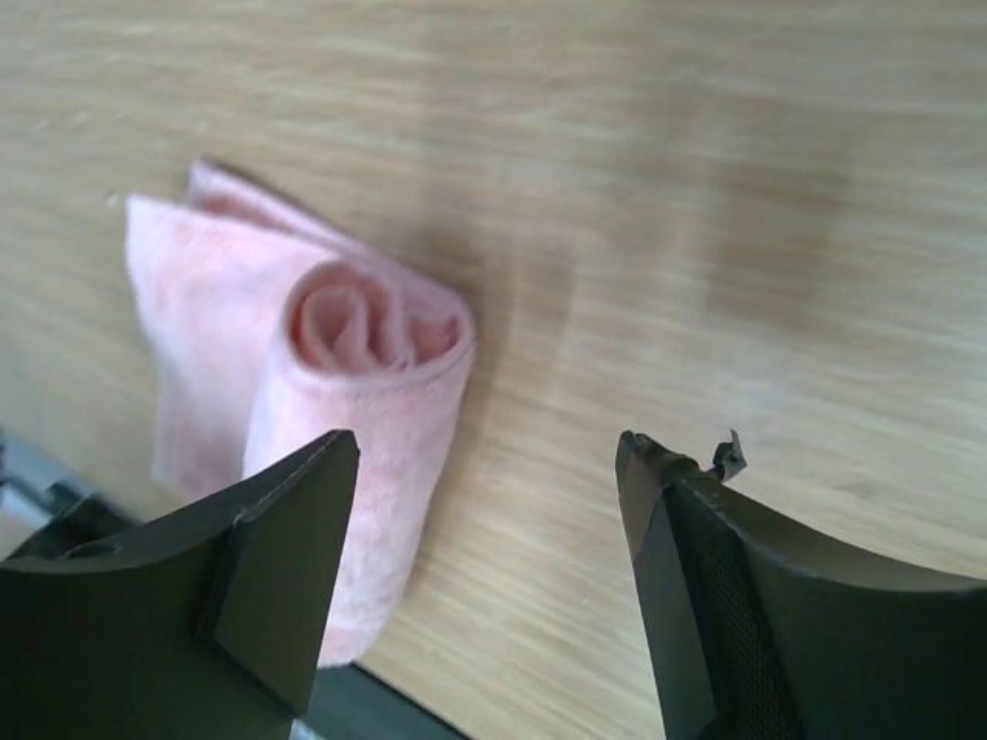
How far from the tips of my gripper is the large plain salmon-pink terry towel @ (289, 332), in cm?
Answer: approximately 9.5cm
